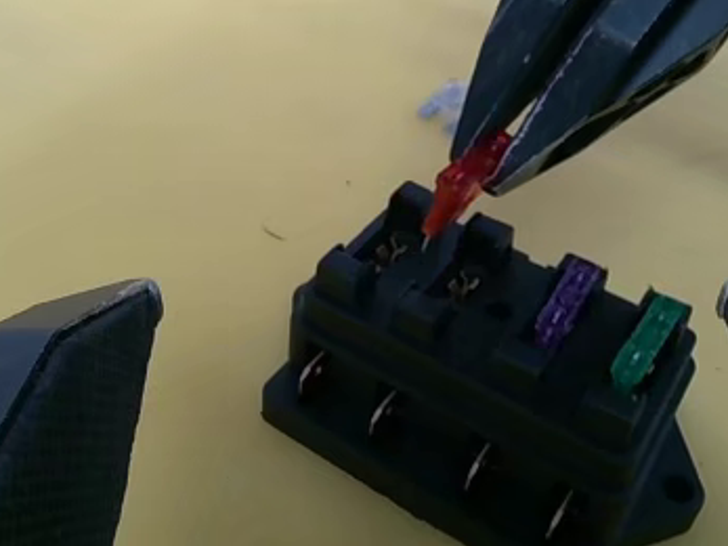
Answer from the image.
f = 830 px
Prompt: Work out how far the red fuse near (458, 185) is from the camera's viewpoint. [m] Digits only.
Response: 0.137

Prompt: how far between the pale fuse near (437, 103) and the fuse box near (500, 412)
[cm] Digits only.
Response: 12.4

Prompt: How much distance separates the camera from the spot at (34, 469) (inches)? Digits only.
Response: 2.7

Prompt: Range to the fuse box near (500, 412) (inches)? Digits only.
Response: 5.2

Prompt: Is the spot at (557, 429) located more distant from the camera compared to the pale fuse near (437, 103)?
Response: no

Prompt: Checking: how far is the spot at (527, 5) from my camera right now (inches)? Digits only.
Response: 5.1

